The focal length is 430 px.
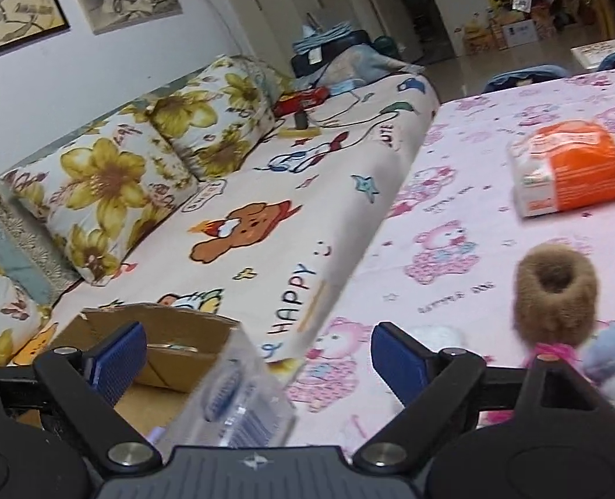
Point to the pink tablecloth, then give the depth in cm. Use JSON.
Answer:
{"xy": [487, 217], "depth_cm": 41.3}

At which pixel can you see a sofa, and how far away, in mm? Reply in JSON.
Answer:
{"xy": [225, 205], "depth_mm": 1018}

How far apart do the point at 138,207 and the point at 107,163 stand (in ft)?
0.49

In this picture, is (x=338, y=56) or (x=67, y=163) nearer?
(x=67, y=163)

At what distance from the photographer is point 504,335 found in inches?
10.96

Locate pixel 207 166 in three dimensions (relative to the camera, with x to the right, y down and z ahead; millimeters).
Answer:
(-320, -269, 1345)

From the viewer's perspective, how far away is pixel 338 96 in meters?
1.65

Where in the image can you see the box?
(167, 350)

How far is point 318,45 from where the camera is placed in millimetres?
1812

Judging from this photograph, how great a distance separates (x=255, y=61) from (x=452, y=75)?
1744mm

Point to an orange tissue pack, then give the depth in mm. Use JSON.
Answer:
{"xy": [569, 173], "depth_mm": 338}

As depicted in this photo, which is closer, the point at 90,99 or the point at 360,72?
the point at 90,99

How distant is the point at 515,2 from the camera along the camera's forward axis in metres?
2.87

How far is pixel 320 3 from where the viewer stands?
3.12 m

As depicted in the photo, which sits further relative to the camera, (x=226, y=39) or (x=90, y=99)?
(x=226, y=39)

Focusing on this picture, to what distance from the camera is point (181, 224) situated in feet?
3.36

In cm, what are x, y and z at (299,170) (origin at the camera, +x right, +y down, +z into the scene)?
(-2.0, -19.4, 104.2)

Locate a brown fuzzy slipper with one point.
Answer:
[554, 301]

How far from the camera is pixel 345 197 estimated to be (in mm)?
592

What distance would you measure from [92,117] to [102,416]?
5.051 feet

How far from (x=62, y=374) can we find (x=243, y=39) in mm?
2291

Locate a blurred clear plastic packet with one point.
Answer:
(240,397)

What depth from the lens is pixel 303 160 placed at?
109.0 centimetres
